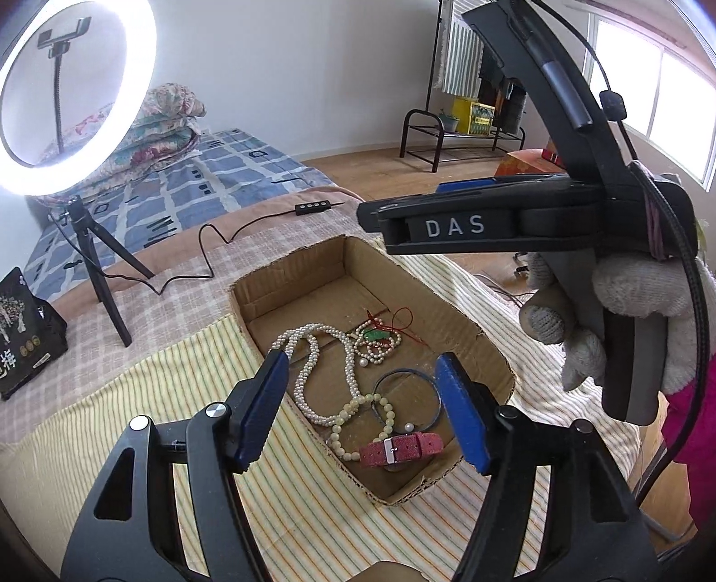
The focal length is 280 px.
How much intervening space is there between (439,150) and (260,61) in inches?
46.34

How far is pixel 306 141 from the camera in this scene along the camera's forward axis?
1543mm

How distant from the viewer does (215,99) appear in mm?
1043

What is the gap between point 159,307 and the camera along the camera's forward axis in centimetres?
31.2

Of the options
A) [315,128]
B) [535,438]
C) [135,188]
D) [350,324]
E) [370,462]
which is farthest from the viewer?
[315,128]

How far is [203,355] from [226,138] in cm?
114.4

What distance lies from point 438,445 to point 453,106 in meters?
2.144

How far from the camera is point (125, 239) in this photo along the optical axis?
0.446m

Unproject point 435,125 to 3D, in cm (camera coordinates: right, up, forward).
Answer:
(56.3, 119.8, 171.4)

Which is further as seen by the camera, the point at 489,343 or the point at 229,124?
the point at 229,124

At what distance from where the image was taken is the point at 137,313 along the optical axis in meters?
0.300

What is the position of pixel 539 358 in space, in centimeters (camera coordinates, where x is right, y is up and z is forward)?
(22.8, -8.7, 29.1)

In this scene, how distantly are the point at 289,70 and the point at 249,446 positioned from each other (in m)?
1.701

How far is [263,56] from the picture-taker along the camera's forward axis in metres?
1.018

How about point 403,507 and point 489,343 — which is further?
point 489,343

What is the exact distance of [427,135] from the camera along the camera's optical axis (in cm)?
198.3

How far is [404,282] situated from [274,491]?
0.245 metres

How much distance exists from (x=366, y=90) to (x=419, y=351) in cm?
183.4

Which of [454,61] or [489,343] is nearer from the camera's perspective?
[489,343]

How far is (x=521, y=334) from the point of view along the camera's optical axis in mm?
316

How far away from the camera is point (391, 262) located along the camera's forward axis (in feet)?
1.001

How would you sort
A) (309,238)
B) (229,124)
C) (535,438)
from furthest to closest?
(229,124)
(309,238)
(535,438)

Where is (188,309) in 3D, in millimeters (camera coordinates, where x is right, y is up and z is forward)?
(-219, -26, 315)
